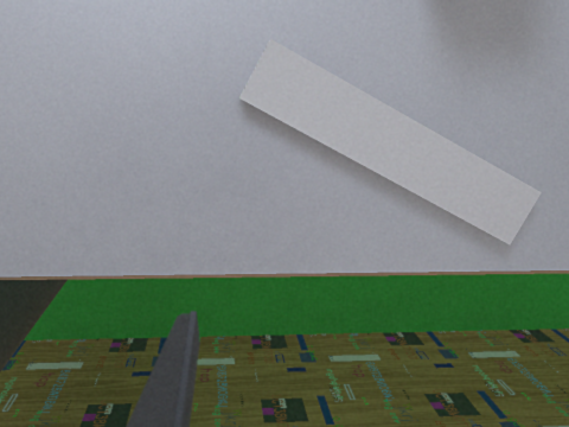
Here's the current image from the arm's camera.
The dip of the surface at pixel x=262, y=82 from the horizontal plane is 0°.
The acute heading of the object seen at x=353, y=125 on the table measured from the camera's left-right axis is 28°.
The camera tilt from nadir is 13°.
